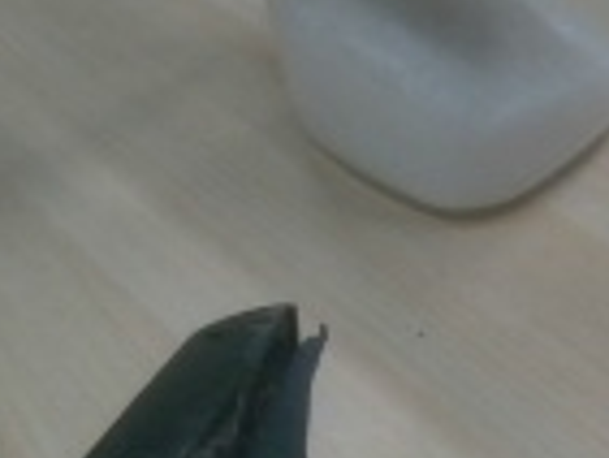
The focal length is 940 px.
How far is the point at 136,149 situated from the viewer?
10.08 inches

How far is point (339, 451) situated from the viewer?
0.593ft

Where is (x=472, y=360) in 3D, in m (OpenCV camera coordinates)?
(0.035, 0.027, 0.189)

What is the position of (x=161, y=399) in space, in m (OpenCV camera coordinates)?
(-0.012, 0.014, 0.082)

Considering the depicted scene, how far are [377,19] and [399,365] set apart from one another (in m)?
0.070

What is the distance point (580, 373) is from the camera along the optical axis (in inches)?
7.12

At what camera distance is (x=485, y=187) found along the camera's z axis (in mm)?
208

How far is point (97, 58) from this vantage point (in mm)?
288

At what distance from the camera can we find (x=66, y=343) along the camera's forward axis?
0.214 metres

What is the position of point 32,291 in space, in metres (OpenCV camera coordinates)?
(-0.060, 0.015, 0.227)

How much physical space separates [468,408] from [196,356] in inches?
4.05

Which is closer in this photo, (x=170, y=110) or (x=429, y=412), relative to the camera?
(x=429, y=412)

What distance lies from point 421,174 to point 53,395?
90 mm

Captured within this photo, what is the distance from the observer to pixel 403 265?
21.0 centimetres

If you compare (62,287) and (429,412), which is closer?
(429,412)

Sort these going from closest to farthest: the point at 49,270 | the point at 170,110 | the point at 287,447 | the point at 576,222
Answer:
1. the point at 287,447
2. the point at 576,222
3. the point at 49,270
4. the point at 170,110

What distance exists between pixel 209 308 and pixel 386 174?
50mm

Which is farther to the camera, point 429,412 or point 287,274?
point 287,274

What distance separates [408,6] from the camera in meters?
0.190

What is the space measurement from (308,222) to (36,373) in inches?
2.64

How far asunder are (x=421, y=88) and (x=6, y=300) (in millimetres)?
105

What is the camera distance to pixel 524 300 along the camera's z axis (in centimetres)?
19.7

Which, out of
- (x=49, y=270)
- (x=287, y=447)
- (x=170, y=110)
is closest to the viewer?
(x=287, y=447)
